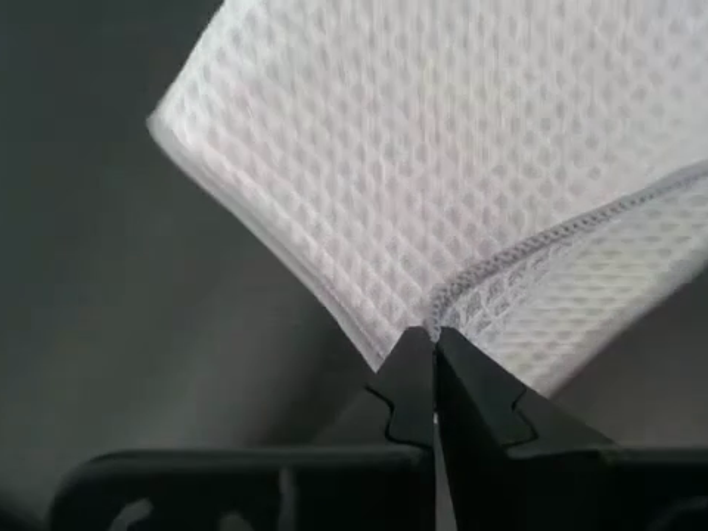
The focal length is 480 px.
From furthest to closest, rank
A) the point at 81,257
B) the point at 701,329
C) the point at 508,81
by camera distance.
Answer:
1. the point at 81,257
2. the point at 701,329
3. the point at 508,81

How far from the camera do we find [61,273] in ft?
0.68

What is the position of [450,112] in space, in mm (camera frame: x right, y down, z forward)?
(31, -49, 152)

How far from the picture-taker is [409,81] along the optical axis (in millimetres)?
151

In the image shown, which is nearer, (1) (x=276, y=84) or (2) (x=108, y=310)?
(1) (x=276, y=84)

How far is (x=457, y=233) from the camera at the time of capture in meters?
0.16

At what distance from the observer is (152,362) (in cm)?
21.5

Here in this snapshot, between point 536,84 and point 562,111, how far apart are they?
0.01 m

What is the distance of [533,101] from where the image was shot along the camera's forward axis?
147 mm

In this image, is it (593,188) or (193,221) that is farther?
(193,221)

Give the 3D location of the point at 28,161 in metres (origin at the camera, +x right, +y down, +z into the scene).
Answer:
(-0.124, -0.040, 0.192)

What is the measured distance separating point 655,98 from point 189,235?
0.17 metres

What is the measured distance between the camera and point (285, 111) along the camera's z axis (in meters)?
0.15

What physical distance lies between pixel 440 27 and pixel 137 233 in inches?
5.39

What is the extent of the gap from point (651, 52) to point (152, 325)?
0.21m

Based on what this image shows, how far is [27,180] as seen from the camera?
19.5 cm

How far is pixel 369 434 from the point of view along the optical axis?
0.197 ft

